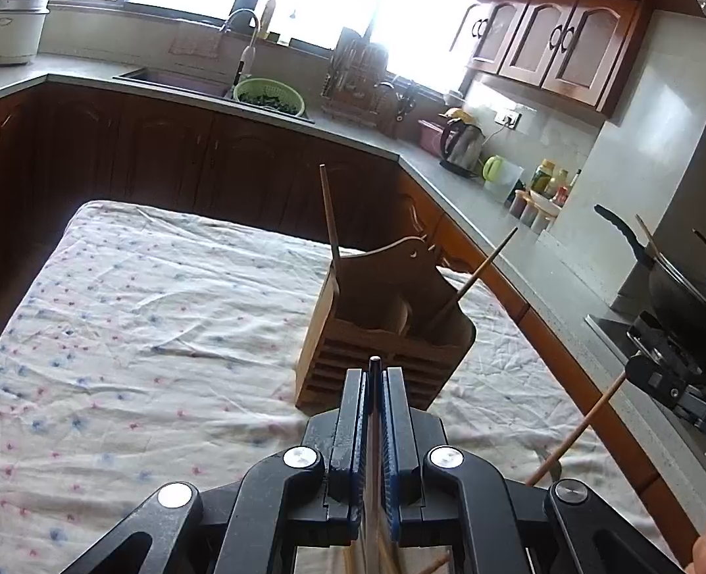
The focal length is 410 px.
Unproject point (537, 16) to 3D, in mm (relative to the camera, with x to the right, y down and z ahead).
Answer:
(717, -1062, 1214)

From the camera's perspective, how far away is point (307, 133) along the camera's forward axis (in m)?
1.395

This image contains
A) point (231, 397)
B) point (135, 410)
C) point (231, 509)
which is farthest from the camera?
point (231, 397)

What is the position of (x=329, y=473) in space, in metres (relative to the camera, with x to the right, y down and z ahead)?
(-0.005, 0.037, 0.074)

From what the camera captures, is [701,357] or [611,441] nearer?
[611,441]

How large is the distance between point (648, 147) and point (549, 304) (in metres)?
0.573

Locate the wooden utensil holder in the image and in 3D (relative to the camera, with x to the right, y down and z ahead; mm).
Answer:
(389, 335), at (33, 44, 365)

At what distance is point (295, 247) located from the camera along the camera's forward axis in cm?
67.1

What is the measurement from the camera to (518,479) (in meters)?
0.407

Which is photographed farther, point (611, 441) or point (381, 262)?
point (611, 441)

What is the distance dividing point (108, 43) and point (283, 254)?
173.3cm

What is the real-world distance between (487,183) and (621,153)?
2.020 feet

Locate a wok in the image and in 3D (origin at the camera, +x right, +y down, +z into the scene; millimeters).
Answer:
[692, 312], at (658, 55, 586)

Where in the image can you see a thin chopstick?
[373, 457]

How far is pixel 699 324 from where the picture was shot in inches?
22.81

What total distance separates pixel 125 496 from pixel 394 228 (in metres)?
1.307

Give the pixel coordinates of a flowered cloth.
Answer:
[139, 345]

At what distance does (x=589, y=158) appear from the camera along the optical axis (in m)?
1.034

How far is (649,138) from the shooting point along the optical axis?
832 millimetres

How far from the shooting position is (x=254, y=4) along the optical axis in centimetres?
164.5

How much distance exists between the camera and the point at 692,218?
78.0cm
